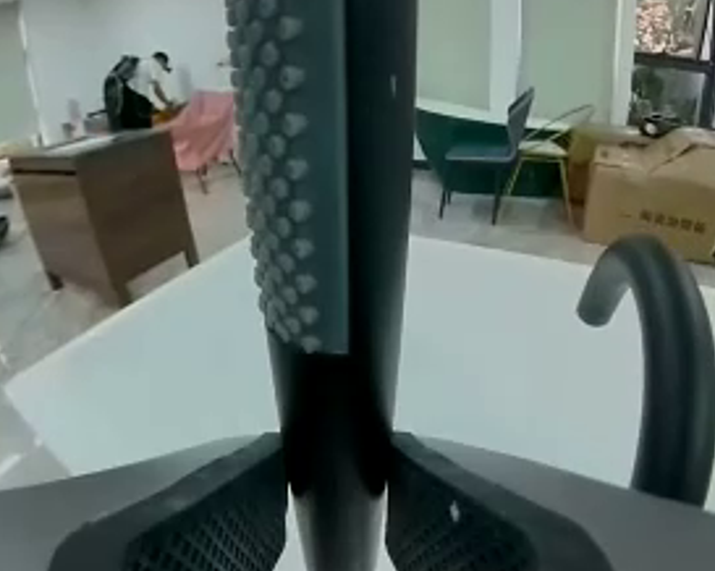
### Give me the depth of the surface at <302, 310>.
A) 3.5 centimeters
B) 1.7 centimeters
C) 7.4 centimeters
C)

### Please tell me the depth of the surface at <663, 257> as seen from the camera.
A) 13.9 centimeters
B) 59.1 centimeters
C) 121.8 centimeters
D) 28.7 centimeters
A)

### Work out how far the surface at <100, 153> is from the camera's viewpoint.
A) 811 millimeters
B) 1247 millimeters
B)

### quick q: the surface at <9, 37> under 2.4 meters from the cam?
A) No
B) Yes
A)

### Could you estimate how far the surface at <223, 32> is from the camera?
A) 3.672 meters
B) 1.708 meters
A)

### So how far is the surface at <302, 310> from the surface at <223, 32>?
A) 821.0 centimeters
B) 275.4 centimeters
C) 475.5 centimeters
C)

